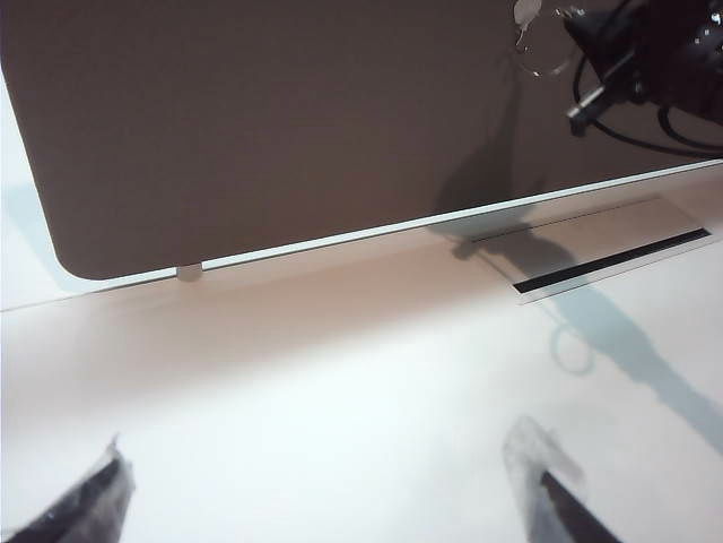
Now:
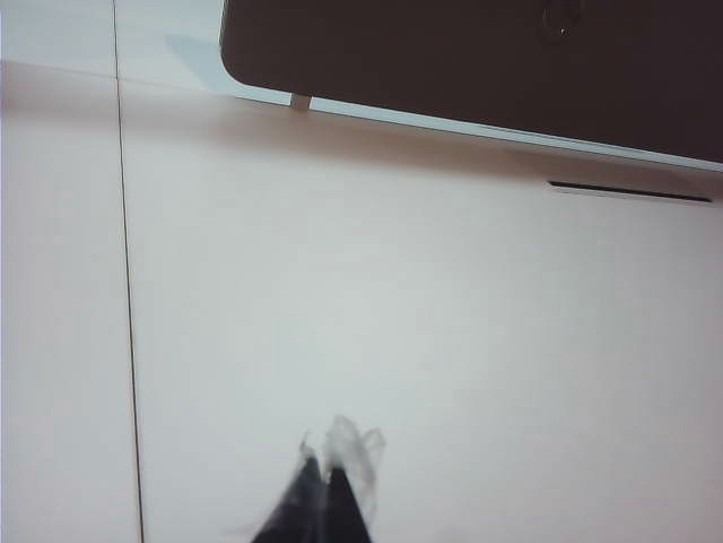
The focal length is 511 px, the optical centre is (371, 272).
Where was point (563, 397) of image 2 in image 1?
out of view
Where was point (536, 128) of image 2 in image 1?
[491, 203]
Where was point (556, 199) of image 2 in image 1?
[527, 321]
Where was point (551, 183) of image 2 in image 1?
[517, 288]
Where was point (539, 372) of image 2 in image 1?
out of view
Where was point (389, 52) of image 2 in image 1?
[285, 193]
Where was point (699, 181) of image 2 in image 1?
[690, 200]
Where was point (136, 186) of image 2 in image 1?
out of view
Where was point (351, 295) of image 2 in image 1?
out of view
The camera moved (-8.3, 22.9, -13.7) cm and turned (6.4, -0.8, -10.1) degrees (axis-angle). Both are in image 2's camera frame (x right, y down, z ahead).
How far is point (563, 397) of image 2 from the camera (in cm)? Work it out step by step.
Match in image 1: out of view, so can't triangulate
Depth by eye ≈ 35.9 cm
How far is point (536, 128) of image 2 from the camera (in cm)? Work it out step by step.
Match in image 1: (491, 203)
Lens distortion: small
Without the rotation = (491, 203) rotated by (-6.4, 0.8, 10.1) degrees = (503, 283)
Parallax in y = 283 − 128 = 155 px
Pixels from centre = 283 − 272 = 11 px
Depth = (focal length × move down − pixels from centre × move ahead) / parallax = (511 × 22.9 − 11 × (-13.7)) / 155 = (11701.9 − (-150.7)) / 155 = 11852.6 / 155 = 76.5 cm
